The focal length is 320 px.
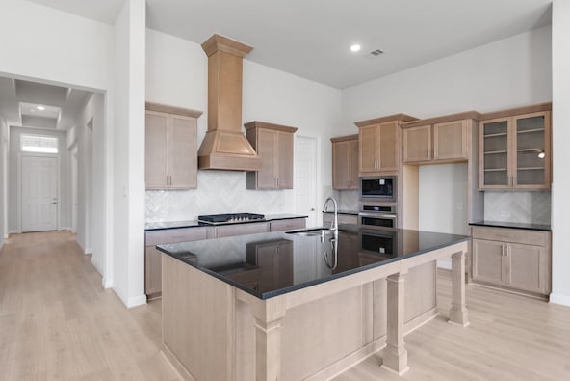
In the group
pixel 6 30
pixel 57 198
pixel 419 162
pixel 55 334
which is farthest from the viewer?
pixel 57 198

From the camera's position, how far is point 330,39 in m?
4.43

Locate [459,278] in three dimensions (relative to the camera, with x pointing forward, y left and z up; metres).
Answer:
(2.93, -1.58, -0.79)

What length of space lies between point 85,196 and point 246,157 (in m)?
3.89

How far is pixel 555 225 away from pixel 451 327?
1849 millimetres

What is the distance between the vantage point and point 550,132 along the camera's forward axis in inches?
149

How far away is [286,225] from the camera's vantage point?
15.9ft

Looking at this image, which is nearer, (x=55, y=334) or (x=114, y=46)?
(x=55, y=334)

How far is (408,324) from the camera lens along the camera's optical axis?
2790 mm

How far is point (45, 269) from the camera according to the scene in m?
4.74

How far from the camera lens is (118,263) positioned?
3.69 meters

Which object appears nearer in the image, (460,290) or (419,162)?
(460,290)

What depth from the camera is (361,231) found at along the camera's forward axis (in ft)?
10.2

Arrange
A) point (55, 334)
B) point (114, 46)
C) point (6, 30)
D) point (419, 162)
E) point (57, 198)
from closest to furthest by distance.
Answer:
point (55, 334)
point (6, 30)
point (114, 46)
point (419, 162)
point (57, 198)

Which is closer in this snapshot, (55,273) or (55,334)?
(55,334)

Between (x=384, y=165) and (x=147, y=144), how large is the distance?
3.47 metres

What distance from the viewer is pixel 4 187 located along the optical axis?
6664 mm

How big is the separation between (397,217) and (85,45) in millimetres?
4764

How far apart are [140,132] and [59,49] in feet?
4.64

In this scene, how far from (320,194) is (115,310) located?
406cm

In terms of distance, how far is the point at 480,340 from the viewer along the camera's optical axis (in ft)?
8.81

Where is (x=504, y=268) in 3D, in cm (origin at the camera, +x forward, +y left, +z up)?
(395, -266, -95)

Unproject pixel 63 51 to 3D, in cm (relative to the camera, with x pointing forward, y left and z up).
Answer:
(357, 256, 160)
